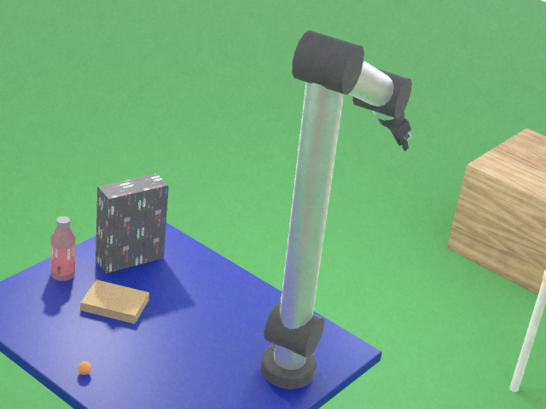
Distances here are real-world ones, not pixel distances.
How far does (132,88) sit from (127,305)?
262.2 centimetres

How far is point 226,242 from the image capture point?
382.0 cm

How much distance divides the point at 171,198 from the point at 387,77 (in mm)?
2032

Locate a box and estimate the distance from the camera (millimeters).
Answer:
[130,222], 2414 millimeters

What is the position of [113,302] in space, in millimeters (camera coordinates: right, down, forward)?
(-359, 221, 2324)

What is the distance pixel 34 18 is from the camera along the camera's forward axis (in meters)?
5.365

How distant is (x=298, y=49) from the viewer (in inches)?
70.21

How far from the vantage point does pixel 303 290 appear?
2.063m

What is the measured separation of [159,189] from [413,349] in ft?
4.393

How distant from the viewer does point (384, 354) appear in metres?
3.372

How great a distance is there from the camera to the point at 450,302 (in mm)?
3660

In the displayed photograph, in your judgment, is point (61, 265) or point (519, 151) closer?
point (61, 265)

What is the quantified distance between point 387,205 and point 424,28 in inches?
78.63

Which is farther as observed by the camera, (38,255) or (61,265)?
(38,255)

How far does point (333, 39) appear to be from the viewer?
70.32 inches

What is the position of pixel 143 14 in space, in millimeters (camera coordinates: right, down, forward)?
(-694, -1020, 5566)

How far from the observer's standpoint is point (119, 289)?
2369 mm
